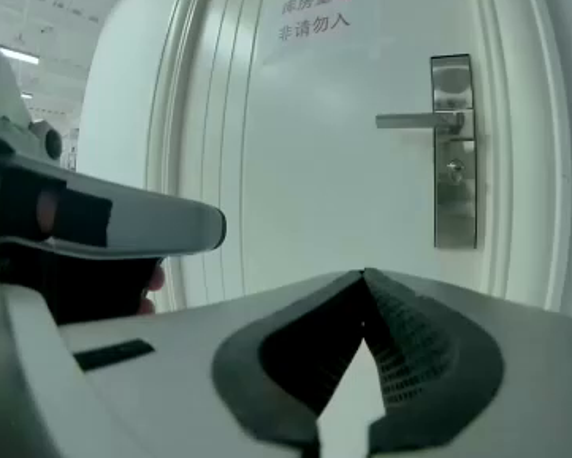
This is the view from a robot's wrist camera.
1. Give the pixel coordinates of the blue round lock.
no blue round lock visible
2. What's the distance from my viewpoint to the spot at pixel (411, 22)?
roughly 282 mm
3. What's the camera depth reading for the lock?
roughly 288 mm
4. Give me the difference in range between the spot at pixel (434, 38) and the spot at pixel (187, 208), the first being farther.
roughly 135 mm
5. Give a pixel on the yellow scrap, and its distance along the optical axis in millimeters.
not found
